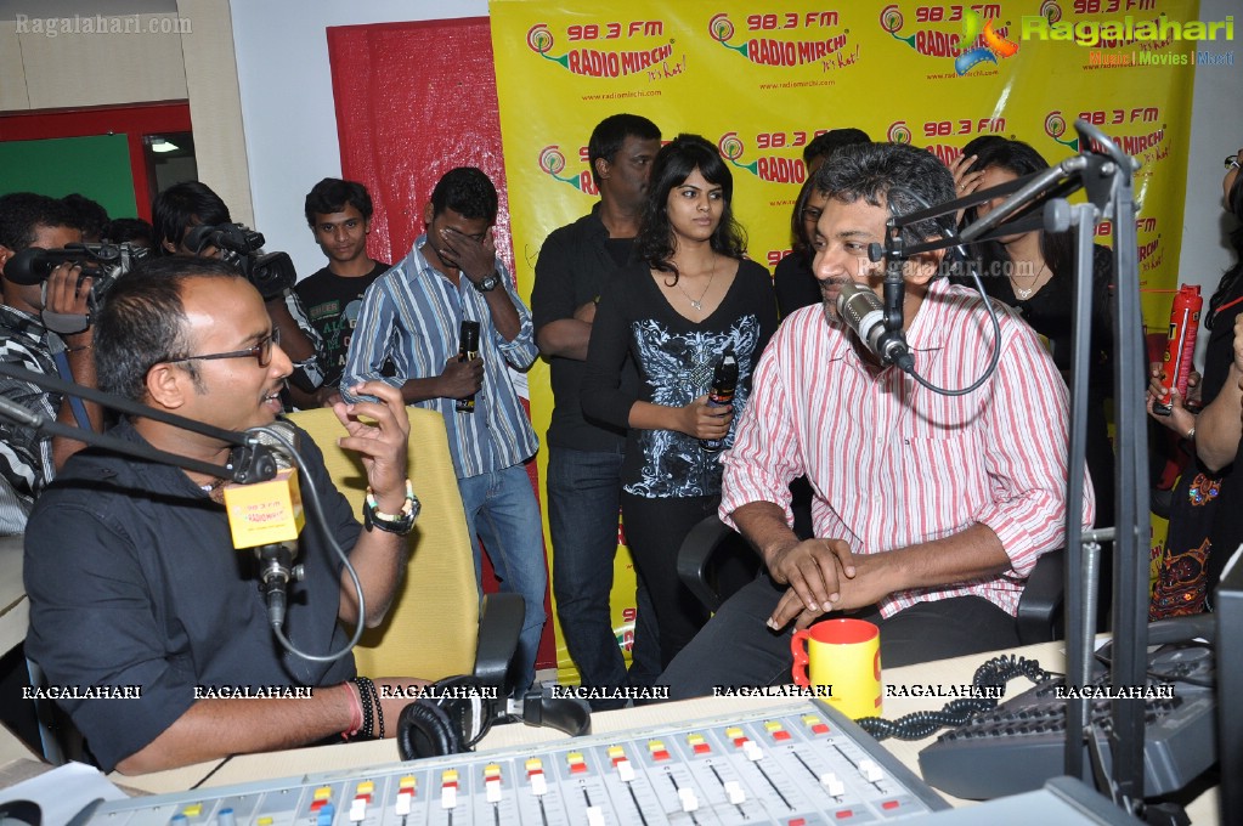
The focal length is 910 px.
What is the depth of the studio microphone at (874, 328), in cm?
113.5
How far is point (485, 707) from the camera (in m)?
1.222
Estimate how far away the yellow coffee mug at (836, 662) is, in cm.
124.4
